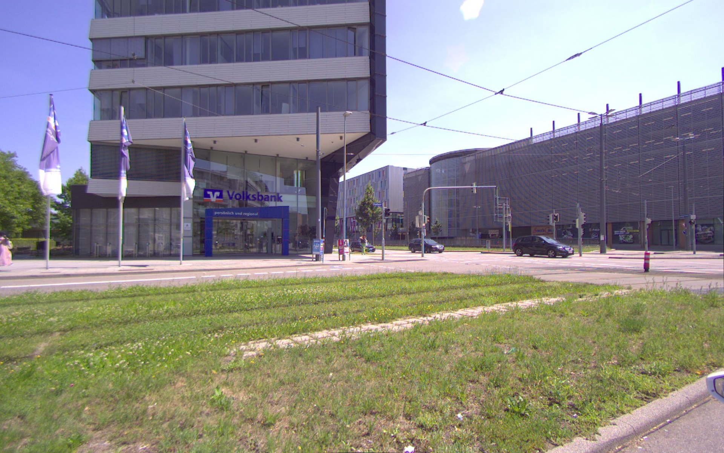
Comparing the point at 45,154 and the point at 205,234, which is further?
the point at 205,234

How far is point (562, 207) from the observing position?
74963 mm

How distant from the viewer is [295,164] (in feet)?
110

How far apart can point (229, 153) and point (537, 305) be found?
95.8 ft

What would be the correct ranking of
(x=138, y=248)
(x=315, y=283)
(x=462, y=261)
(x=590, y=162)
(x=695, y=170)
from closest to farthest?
(x=315, y=283) < (x=462, y=261) < (x=138, y=248) < (x=695, y=170) < (x=590, y=162)

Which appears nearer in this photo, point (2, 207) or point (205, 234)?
point (205, 234)

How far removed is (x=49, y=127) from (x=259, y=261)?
33.3ft

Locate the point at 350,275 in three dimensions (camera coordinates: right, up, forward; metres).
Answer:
(-0.51, -1.58, 13.18)

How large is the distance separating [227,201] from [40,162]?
19.8 metres

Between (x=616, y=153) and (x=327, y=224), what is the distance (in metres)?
59.6

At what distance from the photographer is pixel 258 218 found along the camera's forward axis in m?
36.2

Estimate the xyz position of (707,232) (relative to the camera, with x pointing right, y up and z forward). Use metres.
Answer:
(50.93, -0.44, 55.18)

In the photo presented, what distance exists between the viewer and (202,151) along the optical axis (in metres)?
30.3

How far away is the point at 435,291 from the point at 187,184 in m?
13.4

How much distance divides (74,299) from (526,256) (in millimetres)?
23572

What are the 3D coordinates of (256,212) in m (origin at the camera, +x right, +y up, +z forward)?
(-8.59, 1.24, 29.33)

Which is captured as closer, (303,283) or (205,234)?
(303,283)

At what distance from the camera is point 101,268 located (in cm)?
1483

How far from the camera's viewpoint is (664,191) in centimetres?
5950

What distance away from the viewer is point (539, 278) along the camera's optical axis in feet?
40.1

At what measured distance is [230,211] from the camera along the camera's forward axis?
93.4 ft

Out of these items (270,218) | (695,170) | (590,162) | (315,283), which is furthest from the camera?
(590,162)

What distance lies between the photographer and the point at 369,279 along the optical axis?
39.7 feet
